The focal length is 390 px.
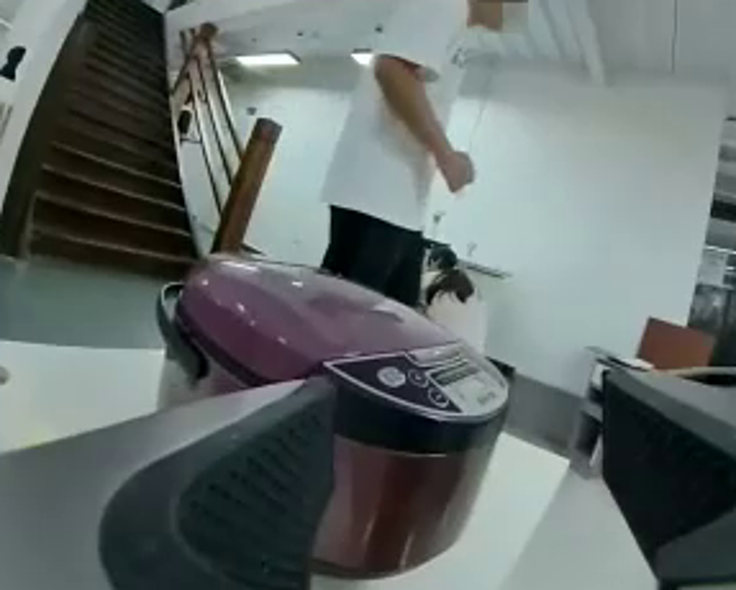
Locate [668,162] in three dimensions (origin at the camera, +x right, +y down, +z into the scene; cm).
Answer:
(206.8, -83.2, 206.2)

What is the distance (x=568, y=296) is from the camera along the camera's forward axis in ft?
8.290

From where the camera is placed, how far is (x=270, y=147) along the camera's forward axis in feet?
8.833

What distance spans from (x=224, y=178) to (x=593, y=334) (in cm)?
310.5

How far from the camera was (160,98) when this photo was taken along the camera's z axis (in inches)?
141.85

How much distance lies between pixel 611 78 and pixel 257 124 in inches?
107.87

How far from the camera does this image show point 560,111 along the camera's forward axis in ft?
8.298

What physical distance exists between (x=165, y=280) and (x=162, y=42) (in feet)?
11.928

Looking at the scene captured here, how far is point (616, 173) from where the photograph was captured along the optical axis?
229.0cm

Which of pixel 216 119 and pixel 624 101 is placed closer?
pixel 624 101

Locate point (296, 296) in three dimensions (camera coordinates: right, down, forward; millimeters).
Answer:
(-63, 2, 354)

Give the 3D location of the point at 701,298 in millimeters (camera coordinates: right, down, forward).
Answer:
(4125, 295, 3859)

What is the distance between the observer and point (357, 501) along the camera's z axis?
0.290 metres

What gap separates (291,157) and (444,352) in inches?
174.36

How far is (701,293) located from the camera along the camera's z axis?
12.656ft

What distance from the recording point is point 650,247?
7.149ft

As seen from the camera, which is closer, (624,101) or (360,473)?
(360,473)

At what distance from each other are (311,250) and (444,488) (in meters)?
3.843

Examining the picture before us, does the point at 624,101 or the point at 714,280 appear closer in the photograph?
the point at 624,101

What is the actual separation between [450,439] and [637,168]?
281.0 cm

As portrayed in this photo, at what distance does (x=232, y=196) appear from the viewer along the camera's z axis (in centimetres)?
272.5

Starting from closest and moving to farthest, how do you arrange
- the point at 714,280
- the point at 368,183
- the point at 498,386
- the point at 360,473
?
the point at 360,473
the point at 498,386
the point at 368,183
the point at 714,280

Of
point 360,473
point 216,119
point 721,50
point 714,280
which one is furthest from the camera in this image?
point 714,280
